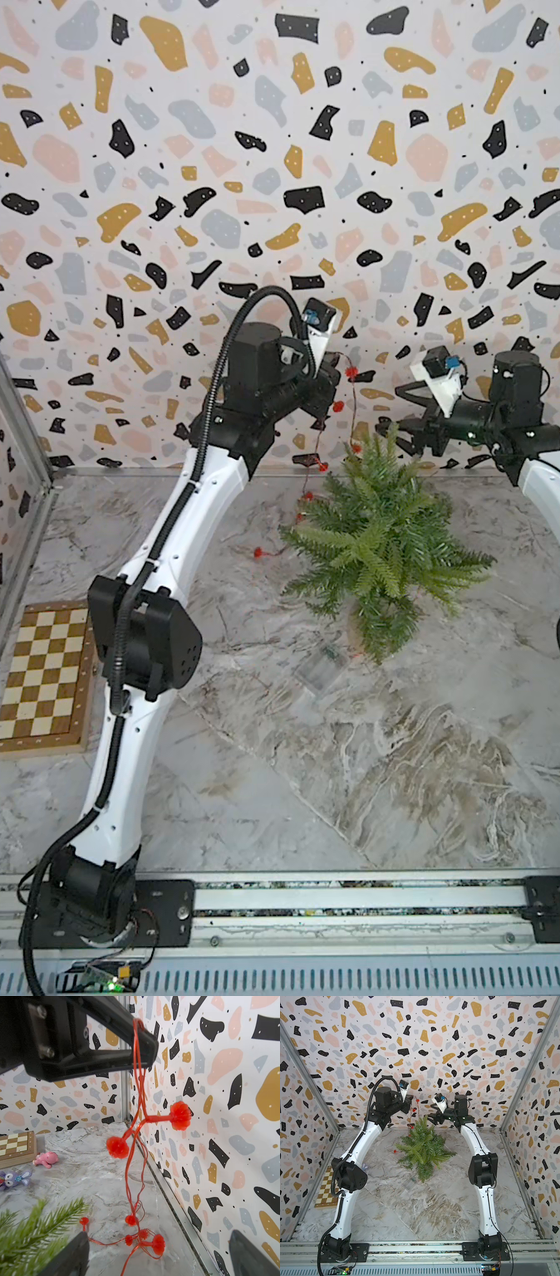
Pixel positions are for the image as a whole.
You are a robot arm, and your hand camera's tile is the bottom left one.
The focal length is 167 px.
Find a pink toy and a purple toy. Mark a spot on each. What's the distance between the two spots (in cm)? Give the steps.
Pink toy: pixel (46, 1160), depth ≈ 49.0 cm
Purple toy: pixel (7, 1179), depth ≈ 41.7 cm
Difference across the image ≈ 6.1 cm
Depth difference = 49.0 − 41.7 = 7.3 cm
Total distance = √(difference across the image² + depth difference²) = √(6.1² + 7.3²) = 9.5 cm
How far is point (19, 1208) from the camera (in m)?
0.39
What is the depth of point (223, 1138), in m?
0.29
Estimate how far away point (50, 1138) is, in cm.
60.2
